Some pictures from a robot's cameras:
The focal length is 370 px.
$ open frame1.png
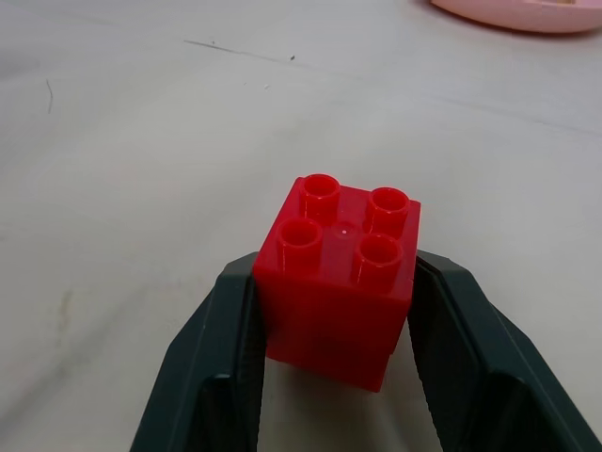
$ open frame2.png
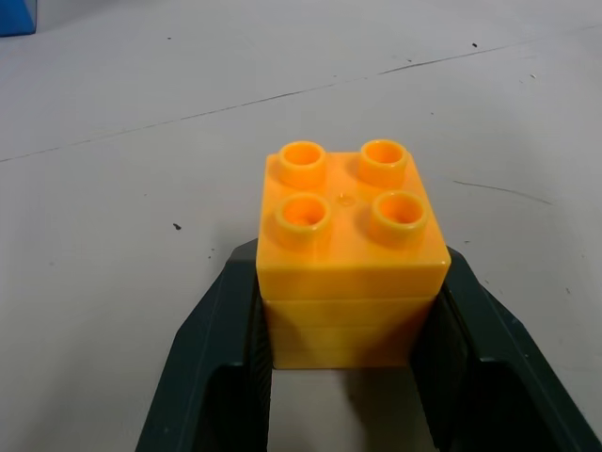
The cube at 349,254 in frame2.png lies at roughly 64mm from the camera.
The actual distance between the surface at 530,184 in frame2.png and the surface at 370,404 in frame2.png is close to 94mm.
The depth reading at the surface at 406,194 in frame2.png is 69mm.
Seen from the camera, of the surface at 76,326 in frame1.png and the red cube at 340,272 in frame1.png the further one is the surface at 76,326 in frame1.png.
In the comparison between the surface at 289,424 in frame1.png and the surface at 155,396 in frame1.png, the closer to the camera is the surface at 155,396 in frame1.png.
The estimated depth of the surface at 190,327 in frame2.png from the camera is 62mm.
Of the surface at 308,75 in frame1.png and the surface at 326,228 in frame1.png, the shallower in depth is the surface at 326,228 in frame1.png.
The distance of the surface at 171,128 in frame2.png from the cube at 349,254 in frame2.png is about 111mm.
